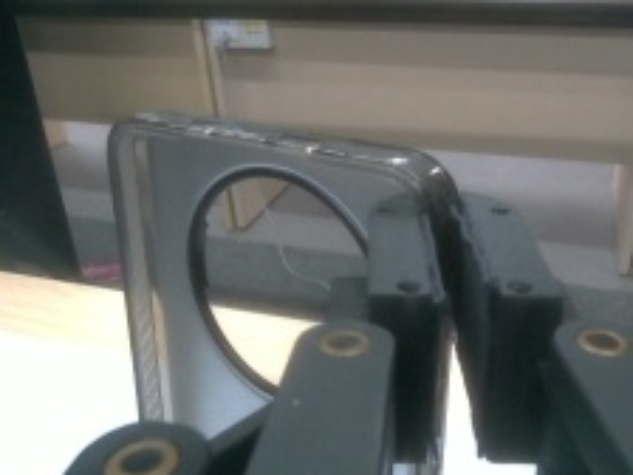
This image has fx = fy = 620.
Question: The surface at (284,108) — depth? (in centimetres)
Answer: Approximately 175.1 cm

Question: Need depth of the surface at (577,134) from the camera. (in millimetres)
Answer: Approximately 1504 mm

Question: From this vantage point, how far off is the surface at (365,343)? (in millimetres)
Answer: Approximately 71 mm

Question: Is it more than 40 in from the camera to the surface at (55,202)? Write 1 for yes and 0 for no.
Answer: 1

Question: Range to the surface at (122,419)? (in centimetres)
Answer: Approximately 42.9 cm

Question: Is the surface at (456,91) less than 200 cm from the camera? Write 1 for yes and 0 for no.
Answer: 1

